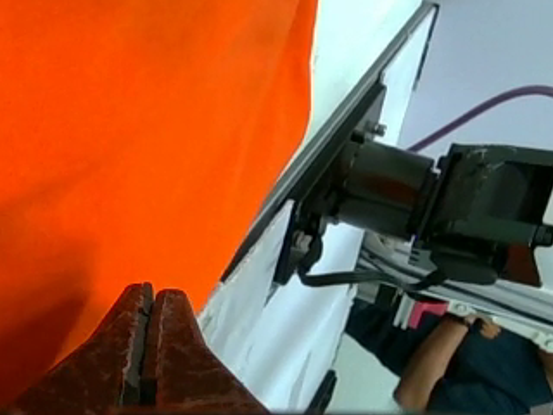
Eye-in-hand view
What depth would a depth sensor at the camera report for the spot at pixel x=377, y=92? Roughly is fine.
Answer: 545 mm
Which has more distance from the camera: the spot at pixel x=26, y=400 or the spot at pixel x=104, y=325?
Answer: the spot at pixel x=104, y=325
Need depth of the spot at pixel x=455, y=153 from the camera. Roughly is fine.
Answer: 477 mm
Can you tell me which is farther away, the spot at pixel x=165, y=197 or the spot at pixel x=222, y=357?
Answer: the spot at pixel x=222, y=357
